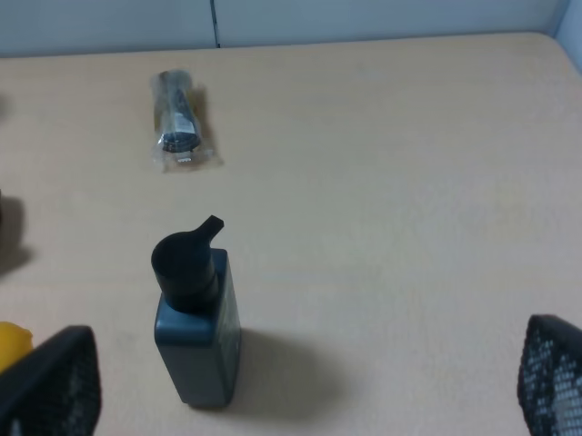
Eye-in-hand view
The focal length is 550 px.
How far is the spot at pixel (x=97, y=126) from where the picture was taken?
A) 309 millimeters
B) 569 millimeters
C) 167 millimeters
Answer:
B) 569 millimeters
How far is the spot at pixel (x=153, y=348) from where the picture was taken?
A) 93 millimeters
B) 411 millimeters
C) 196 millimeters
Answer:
B) 411 millimeters
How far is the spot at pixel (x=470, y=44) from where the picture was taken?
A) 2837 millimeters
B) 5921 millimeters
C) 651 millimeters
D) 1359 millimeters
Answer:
C) 651 millimeters
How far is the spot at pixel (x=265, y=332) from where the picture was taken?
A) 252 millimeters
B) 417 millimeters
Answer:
B) 417 millimeters
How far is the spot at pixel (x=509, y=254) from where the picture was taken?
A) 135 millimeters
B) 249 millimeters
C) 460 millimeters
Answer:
C) 460 millimeters
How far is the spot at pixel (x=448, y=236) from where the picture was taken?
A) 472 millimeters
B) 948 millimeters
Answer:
A) 472 millimeters
